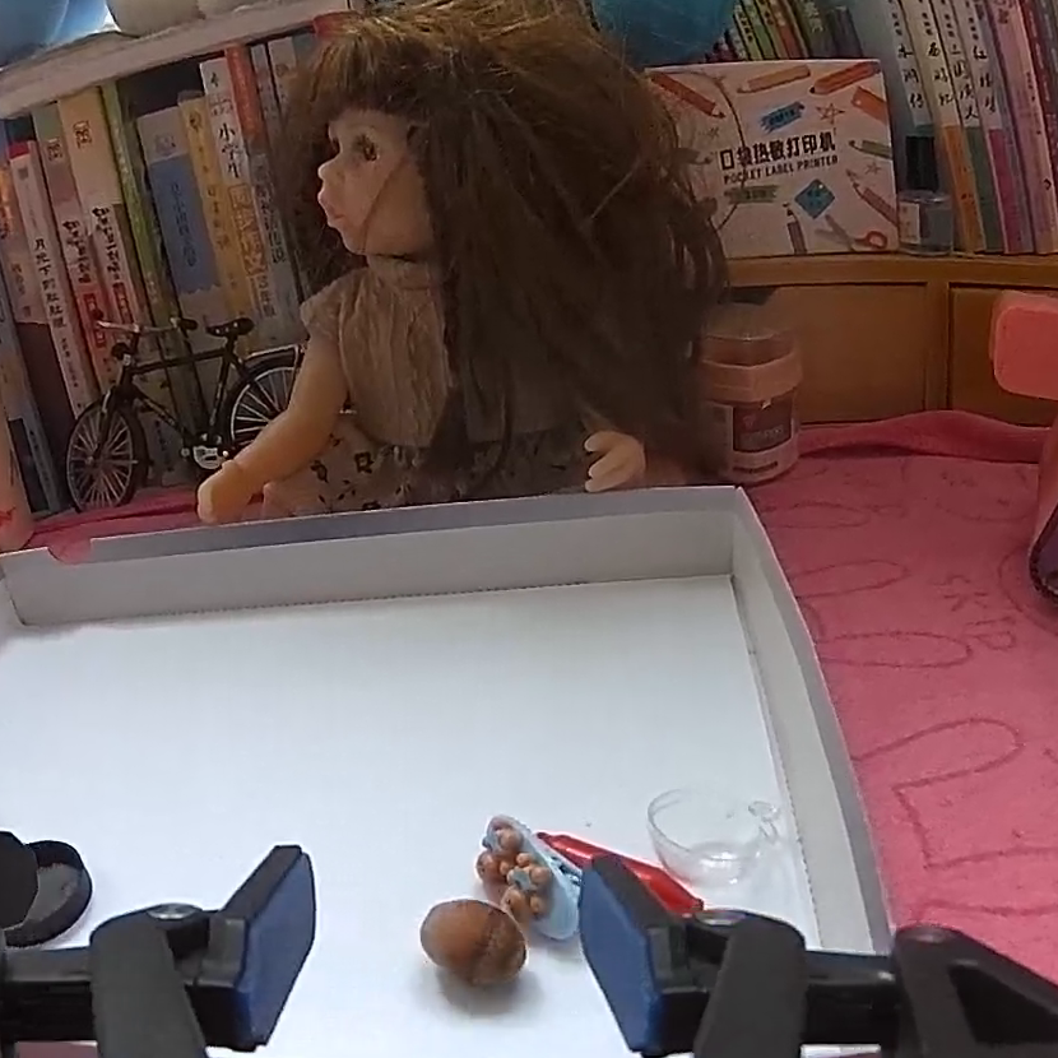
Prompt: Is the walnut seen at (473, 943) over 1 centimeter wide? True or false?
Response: true

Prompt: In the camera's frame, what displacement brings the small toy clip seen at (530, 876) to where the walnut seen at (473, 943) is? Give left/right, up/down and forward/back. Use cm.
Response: left 1.3 centimeters; down 1.2 centimeters; back 1.2 centimeters

